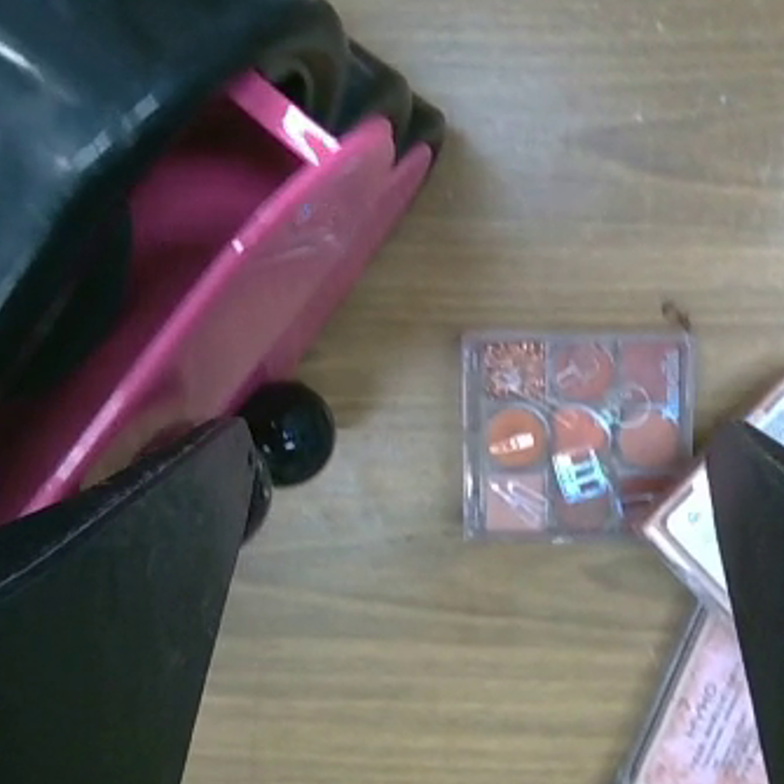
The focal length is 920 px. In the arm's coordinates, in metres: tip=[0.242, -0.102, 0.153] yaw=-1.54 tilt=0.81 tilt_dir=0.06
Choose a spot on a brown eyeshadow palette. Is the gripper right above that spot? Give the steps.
Brown eyeshadow palette: at (574, 420)
Spot straight below the gripper: (511, 361)
Offset right in the image ≈ 0.019 m
Offset up in the image ≈ -0.018 m
Image right, in the arm's axes = (cos(yaw), sin(yaw)) = (cos(-1.54), sin(-1.54)) = (0.031, -1.000)
Image up, in the arm's axes = (-sin(yaw), cos(yaw)) = (1.000, 0.031)
Move = offset right * image right + offset up * image up = 0.019 * (0.031, -1.000) + (-0.018) * (1.000, 0.031) = (-0.017, -0.020) m
Target = tip + move = (0.242, -0.102) + (-0.017, -0.020) = (0.225, -0.122) m
Length of the move = sqrt((-0.017)^2 + (-0.020)^2) = 0.026 m
Lined up (within 0.02 m)? 0.026 >= 0.02, so no
